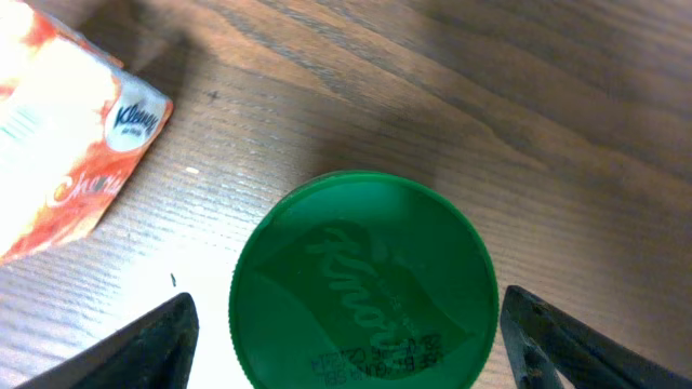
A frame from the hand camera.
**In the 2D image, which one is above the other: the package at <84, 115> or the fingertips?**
The package at <84, 115>

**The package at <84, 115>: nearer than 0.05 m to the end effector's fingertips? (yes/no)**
No

